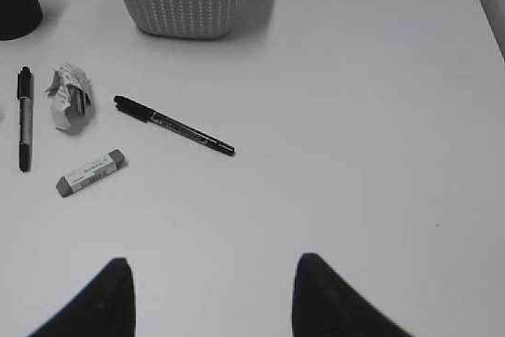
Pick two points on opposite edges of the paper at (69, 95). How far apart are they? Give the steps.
Physical size ≈ 5.3 cm
Edge pixels: (62, 65), (74, 115)
Apparent size = sqrt((74 - 62)^2 + (115 - 65)^2) = 51 px
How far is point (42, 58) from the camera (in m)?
0.512
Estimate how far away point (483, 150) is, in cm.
43.1
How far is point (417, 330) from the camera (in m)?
0.335
